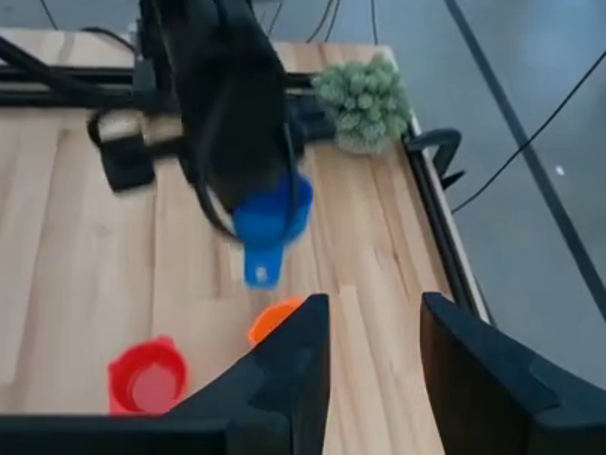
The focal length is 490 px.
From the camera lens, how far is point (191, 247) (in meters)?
0.644

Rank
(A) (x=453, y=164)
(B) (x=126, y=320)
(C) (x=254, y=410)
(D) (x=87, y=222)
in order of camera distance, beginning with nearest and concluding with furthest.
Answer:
(C) (x=254, y=410)
(B) (x=126, y=320)
(D) (x=87, y=222)
(A) (x=453, y=164)

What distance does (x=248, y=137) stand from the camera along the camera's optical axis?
0.297 metres

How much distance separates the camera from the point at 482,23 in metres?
2.841

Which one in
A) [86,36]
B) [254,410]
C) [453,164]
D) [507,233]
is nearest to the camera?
[254,410]

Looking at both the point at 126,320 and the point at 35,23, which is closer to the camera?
the point at 126,320

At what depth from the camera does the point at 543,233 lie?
192.6 cm

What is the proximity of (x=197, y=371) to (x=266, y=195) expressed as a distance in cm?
28.5

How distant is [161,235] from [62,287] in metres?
0.131

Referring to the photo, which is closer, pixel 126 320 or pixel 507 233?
pixel 126 320

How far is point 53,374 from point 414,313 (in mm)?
429

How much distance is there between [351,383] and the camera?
56.8cm

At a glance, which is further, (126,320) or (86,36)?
(86,36)

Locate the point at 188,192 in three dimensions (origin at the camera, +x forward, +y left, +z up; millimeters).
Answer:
(692, 160, 48)

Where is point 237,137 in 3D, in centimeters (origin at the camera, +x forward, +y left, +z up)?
(29.3, 3.8, 5.4)

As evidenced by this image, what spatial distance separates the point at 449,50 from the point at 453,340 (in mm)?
2836

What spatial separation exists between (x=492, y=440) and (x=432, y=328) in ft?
0.091

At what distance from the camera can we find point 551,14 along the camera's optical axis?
3.037 meters

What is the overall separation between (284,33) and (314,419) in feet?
8.392

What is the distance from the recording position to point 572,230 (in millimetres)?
1953

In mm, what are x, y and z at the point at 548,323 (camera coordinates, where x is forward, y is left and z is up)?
(1676, -880, -344)

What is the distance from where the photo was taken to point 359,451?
0.526 meters

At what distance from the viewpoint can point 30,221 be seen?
2.084 feet
